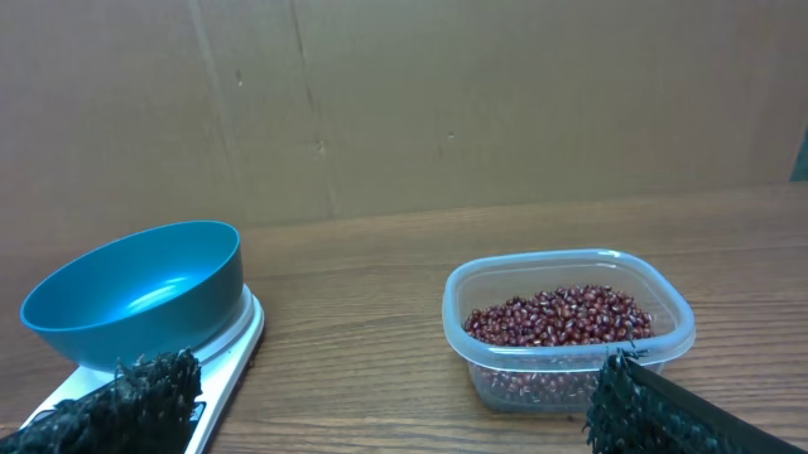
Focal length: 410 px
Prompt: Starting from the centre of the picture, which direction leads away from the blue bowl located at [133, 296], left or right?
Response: right

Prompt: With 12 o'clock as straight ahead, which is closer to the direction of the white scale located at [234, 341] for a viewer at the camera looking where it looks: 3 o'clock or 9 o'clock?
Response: 9 o'clock

